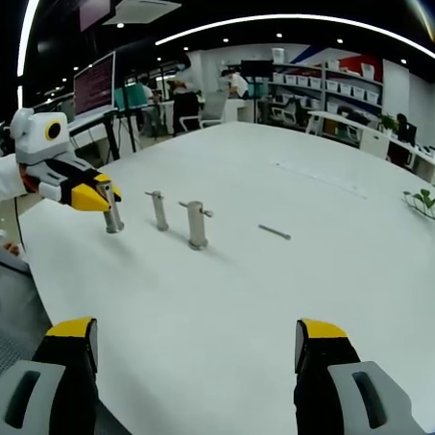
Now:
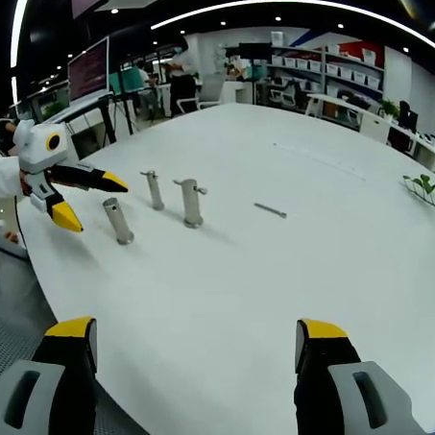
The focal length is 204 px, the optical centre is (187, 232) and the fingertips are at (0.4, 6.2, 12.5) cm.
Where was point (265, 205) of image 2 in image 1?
[269, 227]
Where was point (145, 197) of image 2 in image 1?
[150, 217]
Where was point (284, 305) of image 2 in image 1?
[286, 324]
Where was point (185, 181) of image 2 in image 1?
[191, 204]
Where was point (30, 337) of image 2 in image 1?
[28, 349]
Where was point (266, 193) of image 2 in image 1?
[269, 214]
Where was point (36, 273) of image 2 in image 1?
[35, 286]
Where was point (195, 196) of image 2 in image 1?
[201, 218]
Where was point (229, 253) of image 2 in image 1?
[233, 276]
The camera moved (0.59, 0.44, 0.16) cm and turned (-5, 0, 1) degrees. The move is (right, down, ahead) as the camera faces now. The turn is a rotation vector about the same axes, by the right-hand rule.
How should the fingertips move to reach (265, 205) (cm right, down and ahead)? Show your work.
Match in image 1: (269, 227)
Lens distortion: small
With the camera's turn undone = (269, 227) rotated by (5, 0, -1) degrees = (269, 208)
Disparity in x = 269 − 265 = 4 px, too small to triangulate
Depth by eye ≈ 29.7 cm
Right of the camera ≈ 12.0 cm
Down from the camera ≈ -4.2 cm
Offset = (right, down, depth) − fingertips = (12.0, -4.2, 29.7) − (0.4, 6.2, 12.5) = (11.6, -10.4, 17.2) cm
Between the fingers? no
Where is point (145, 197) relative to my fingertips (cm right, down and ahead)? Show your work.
Match in image 1: (150, 217)
Lens distortion: small
With the camera's turn undone = (150, 217) rotated by (5, 0, -1) degrees = (149, 200)
Disparity in x = 149 − 145 = 4 px, too small to triangulate
Depth by eye ≈ 34.7 cm
Right of the camera ≈ -7.3 cm
Down from the camera ≈ -6.1 cm
Offset = (right, down, depth) − fingertips = (-7.3, -6.1, 34.7) − (0.4, 6.2, 12.5) = (-7.7, -12.3, 22.2) cm
Between the fingers? no
